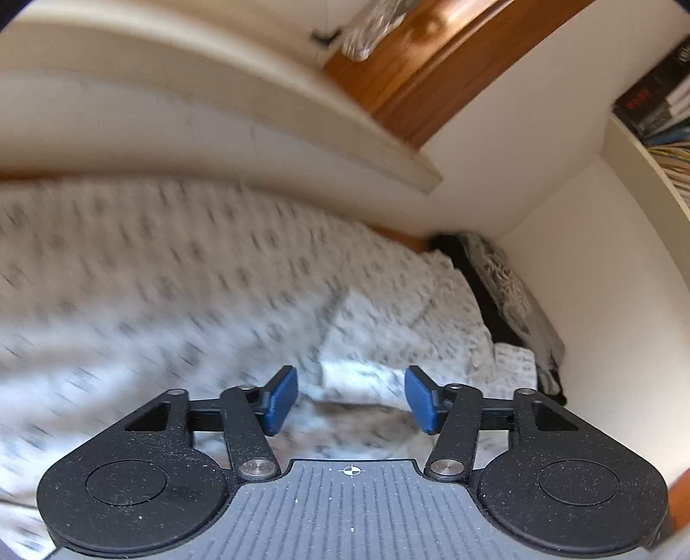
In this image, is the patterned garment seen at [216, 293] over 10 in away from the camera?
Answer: No.
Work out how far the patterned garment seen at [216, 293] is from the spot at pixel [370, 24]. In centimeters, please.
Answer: Around 24.7 cm.
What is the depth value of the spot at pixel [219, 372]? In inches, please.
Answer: Approximately 5.5 in.
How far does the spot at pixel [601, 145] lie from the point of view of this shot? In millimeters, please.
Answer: The spot at pixel [601, 145] sits about 520 mm away.
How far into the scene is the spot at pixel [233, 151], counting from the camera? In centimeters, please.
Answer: Somewhere near 20.8 cm.
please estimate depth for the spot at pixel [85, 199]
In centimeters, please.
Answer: That's 13.2 cm.
